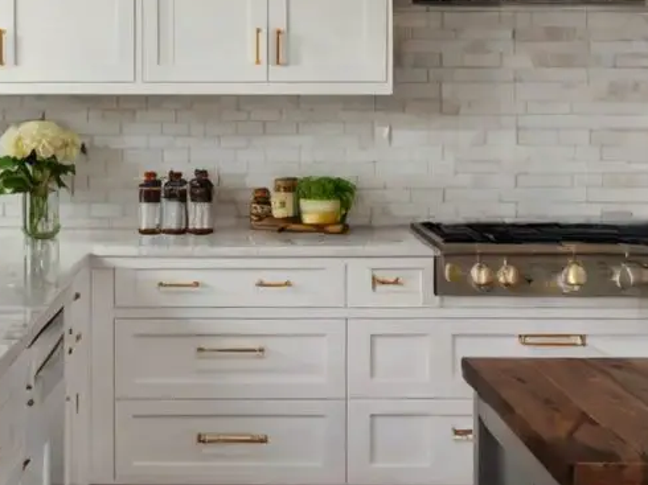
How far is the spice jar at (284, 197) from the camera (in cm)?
380.5
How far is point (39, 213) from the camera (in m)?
3.395
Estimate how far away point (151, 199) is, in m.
3.746
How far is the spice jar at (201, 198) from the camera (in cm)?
373.0
